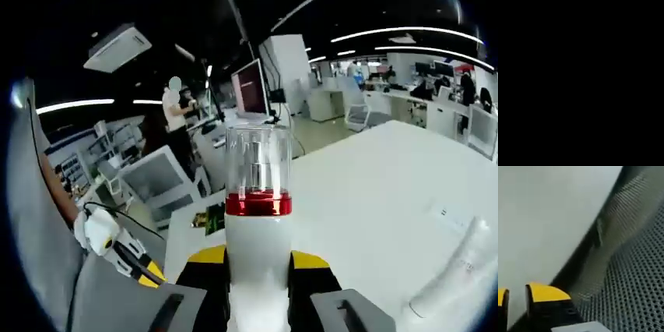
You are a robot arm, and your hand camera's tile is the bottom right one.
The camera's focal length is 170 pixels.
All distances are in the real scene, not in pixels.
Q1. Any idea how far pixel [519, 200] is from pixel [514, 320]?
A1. 12.3 cm.

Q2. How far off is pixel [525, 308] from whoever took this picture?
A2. 13.1 cm.

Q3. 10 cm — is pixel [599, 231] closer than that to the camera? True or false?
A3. False.

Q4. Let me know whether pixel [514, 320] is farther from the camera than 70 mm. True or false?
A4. True.

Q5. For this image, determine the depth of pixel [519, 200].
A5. 16.4 cm.

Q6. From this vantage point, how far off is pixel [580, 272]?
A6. 16.4 cm.

